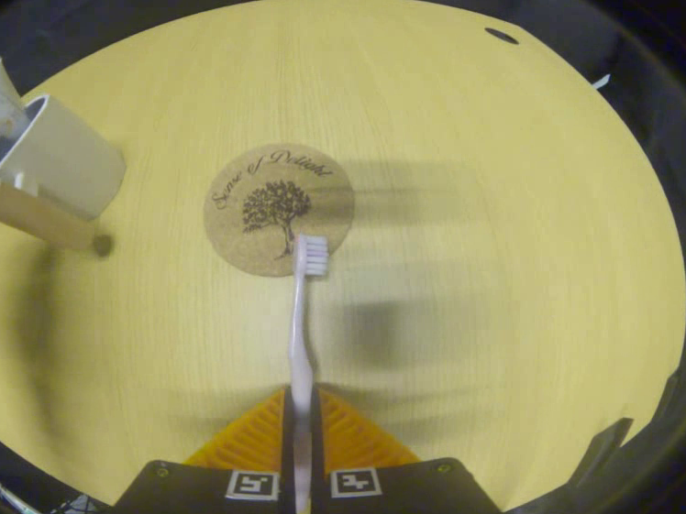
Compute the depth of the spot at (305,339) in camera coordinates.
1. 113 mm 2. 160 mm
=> 2
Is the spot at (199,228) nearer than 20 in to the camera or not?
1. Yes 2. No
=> 1
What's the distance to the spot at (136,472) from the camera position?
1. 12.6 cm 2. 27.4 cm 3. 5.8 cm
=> 1
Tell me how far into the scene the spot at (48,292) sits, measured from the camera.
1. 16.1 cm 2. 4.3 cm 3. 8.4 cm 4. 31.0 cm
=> 1
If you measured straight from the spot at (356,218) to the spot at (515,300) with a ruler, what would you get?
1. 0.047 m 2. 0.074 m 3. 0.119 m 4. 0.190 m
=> 3
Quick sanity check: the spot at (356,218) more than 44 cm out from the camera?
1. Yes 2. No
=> 2
